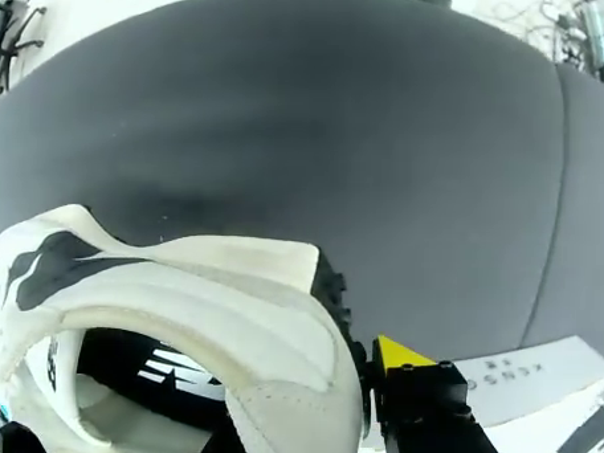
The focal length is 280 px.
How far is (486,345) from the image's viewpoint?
25.1 cm

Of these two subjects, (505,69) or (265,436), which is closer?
(265,436)

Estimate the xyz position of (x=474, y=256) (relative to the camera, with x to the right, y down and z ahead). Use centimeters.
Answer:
(16.1, 2.8, 22.6)

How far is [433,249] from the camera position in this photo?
226mm

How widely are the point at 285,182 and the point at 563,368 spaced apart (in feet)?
1.28

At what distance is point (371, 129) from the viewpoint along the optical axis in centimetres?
20.6

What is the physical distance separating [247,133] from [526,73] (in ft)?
0.90

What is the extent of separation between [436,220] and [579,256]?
229 mm

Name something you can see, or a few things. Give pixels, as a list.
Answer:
- sneaker (232,331)

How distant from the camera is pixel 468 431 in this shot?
0.05 metres

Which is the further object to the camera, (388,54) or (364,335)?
(364,335)

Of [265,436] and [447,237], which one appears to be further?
[447,237]

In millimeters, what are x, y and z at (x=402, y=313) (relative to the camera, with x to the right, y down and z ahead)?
(92, 83, 243)

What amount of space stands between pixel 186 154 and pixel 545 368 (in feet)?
1.47

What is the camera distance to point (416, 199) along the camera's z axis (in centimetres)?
21.7

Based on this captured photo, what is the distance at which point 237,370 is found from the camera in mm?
73

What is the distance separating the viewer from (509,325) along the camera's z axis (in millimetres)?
244

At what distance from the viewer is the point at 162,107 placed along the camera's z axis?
21.0cm
